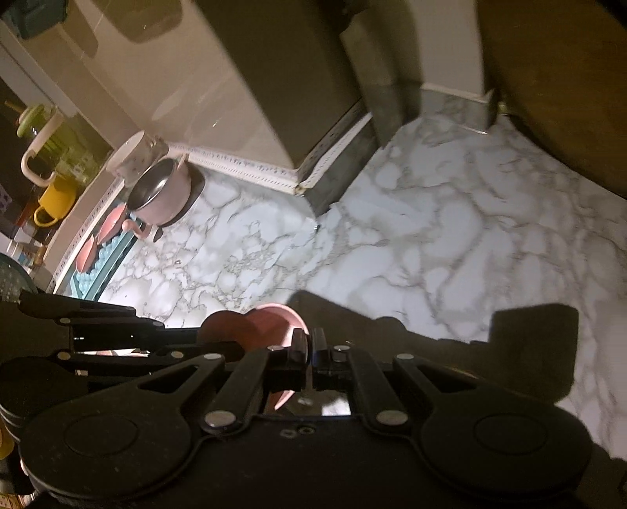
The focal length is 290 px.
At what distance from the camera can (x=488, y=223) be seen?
28.2 centimetres

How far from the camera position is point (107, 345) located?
0.443ft

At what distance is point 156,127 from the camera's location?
0.471 meters

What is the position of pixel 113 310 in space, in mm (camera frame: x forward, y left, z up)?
(153, 121, -28)

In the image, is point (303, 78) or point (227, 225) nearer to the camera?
point (303, 78)

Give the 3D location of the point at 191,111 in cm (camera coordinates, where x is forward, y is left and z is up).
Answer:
(32.4, 15.2, 20.3)

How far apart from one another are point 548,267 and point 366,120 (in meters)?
0.286

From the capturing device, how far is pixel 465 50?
0.829ft

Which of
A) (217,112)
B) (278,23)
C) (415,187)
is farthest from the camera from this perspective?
(415,187)

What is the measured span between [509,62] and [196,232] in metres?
0.506

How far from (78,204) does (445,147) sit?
0.725 meters

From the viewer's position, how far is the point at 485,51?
0.730 ft

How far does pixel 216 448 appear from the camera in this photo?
47mm

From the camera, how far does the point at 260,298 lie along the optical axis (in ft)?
1.139

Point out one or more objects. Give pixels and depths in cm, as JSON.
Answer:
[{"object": "blue rack", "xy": [106, 257], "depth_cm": 50.7}, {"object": "pink pot", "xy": [162, 193], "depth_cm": 43.5}]

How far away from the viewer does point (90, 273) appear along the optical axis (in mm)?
506

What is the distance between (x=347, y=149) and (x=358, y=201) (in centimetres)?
6.8

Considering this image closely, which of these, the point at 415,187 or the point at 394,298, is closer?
the point at 394,298
